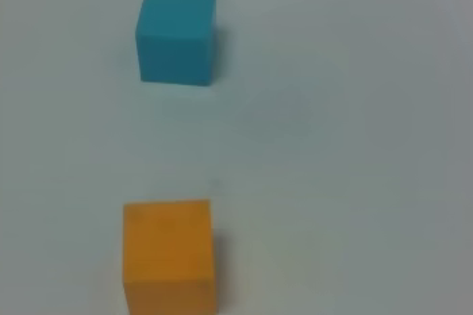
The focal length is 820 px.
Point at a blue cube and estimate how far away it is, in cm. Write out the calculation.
Location: (177, 31)
Edge pixels: (137, 31), (217, 37)
Apparent size = √((217 − 137)² + (37 − 31)²) = 80 px
Actual size ≈ 4.3 cm
Depth = focal length × actual size / apparent size = 820 × 4.3 / 80 = 44.1 cm
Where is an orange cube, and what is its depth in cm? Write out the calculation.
Location: (168, 257)
Edge pixels: (124, 261), (214, 257)
Apparent size = √((214 − 124)² + (261 − 257)²) = 90 px
Actual size ≈ 4.0 cm
Depth = focal length × actual size / apparent size = 820 × 4.0 / 90 = 36.4 cm
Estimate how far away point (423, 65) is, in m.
0.483
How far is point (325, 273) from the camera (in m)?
0.396
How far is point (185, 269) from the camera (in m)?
0.359
